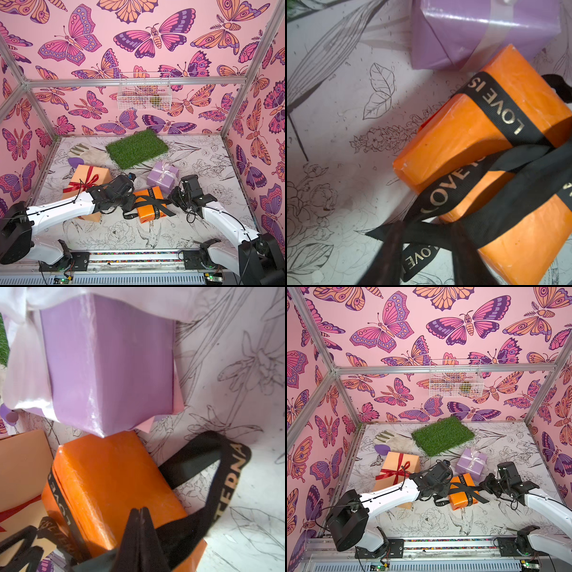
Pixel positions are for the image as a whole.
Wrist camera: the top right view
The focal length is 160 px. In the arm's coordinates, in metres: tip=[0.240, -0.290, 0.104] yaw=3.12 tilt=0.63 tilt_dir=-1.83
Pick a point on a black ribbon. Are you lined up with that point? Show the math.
Black ribbon: pixel (528, 158)
Going straight down, the gripper lands at: (426, 224)
Gap right in the picture ~ 0.070 m
Gap up in the picture ~ 0.040 m
Picture right, in the arm's axes = (cos(yaw), sin(yaw)) = (cos(3.12), sin(3.12)) = (-1.000, 0.022)
Picture up, in the arm's axes = (-sin(yaw), cos(yaw)) = (-0.022, -1.000)
Move = gap right * picture right + gap up * picture up = 0.070 * (-1.000, 0.022) + 0.040 * (-0.022, -1.000) = (-0.071, -0.038) m
Goal = tip + move = (0.240, -0.290) + (-0.071, -0.038) = (0.169, -0.328) m
Distance to move = sqrt((-0.071)**2 + (-0.038)**2) = 0.081 m
Lined up (within 0.02 m)? 0.081 >= 0.02, so no
